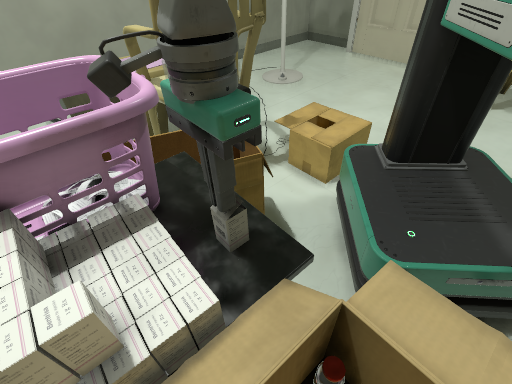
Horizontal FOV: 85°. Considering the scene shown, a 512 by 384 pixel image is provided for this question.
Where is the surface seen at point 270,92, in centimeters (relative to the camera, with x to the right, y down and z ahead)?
(10.5, -72.1, 201.3)

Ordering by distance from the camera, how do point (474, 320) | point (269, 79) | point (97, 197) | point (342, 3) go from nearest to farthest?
point (474, 320), point (97, 197), point (269, 79), point (342, 3)

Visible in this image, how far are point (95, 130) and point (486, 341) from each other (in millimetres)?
418

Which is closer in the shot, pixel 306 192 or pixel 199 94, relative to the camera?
pixel 199 94

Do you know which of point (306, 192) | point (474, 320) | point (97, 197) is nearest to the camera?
point (474, 320)

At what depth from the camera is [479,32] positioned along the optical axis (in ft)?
1.60

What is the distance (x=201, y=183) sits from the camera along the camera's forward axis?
1.753ft

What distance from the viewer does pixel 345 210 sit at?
0.94 metres

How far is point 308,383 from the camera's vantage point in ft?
1.05

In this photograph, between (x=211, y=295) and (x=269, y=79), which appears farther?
(x=269, y=79)

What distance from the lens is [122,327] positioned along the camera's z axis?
26.6 cm

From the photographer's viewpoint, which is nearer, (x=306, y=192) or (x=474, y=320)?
(x=474, y=320)

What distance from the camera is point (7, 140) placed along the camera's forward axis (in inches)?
10.27

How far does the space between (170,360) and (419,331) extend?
23.5 cm

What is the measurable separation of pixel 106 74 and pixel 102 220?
22.5 centimetres

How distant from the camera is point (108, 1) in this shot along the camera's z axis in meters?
1.80

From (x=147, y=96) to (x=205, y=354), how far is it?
0.29 metres

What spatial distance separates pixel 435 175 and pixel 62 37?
2174mm

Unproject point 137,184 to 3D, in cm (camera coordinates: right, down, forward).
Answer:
(-17.5, -1.1, 41.1)

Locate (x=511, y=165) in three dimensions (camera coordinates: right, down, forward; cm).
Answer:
(116.8, -12.1, 127.1)

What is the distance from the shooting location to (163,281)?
302 millimetres

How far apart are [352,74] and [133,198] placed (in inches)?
89.09

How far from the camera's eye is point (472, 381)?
0.671 feet
